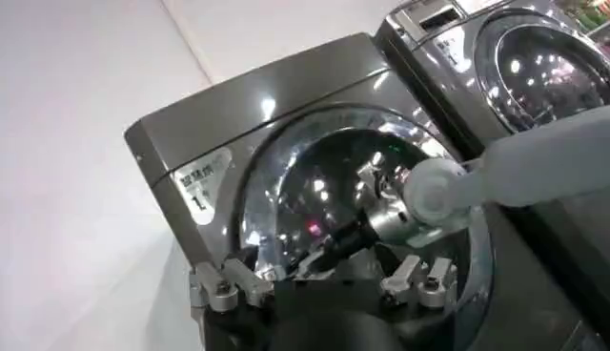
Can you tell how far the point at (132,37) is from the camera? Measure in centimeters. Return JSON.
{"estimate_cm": 171.6}
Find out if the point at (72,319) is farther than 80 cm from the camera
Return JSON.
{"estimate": true}
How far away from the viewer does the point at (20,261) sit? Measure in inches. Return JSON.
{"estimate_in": 47.6}
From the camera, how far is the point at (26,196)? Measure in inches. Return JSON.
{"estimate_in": 51.2}
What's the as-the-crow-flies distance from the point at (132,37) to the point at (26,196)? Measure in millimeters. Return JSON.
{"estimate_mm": 972}
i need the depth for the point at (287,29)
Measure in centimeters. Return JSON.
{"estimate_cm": 200.3}
